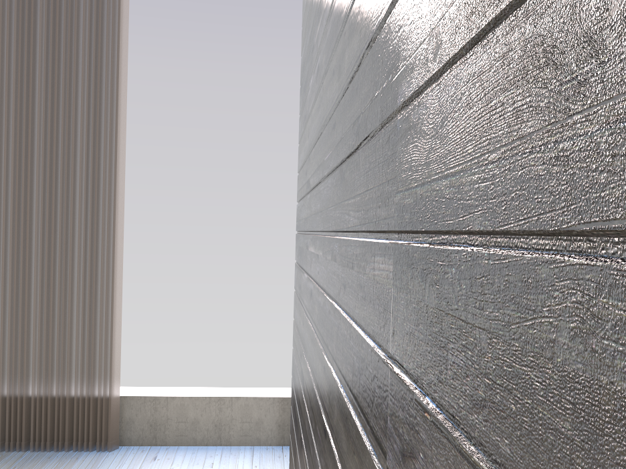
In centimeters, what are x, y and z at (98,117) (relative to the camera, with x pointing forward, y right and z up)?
(296, -107, 58)

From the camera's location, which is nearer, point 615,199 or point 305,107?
point 615,199

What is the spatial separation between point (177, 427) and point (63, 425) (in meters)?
0.56

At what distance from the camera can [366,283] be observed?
0.76 metres

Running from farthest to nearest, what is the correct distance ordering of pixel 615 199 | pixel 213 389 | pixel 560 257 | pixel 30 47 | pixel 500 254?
pixel 213 389, pixel 30 47, pixel 500 254, pixel 560 257, pixel 615 199

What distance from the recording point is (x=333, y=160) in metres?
1.19

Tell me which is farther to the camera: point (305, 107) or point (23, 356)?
point (23, 356)

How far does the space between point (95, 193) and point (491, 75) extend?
2875mm

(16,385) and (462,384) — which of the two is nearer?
(462,384)

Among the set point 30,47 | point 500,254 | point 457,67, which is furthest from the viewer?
point 30,47

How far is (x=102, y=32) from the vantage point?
9.75 feet

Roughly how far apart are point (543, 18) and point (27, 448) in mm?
3299

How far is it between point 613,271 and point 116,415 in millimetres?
3136

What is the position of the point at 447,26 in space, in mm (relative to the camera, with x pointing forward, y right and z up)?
(444, 100, 155)

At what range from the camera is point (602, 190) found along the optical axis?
0.23 metres

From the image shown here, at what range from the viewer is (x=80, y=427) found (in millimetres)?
2964

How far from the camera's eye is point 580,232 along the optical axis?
25 centimetres

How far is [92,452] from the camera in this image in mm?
2962

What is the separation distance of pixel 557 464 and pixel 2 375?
320 centimetres

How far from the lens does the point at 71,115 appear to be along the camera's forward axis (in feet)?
9.74

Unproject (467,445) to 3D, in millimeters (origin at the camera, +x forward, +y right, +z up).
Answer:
(377, 99, -135)

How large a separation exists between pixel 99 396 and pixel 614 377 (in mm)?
3089

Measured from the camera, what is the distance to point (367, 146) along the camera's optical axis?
0.79 meters
